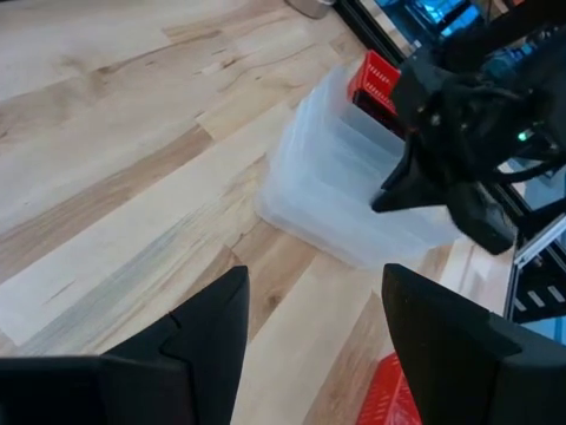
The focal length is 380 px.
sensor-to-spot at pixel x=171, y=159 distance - 39.8 cm
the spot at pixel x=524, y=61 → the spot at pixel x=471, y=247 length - 46.1 cm
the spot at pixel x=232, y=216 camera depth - 41.2 cm
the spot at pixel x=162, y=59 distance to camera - 44.8 cm
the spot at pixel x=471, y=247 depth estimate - 66.6 cm
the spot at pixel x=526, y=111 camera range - 26.2 cm
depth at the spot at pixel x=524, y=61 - 26.6 cm
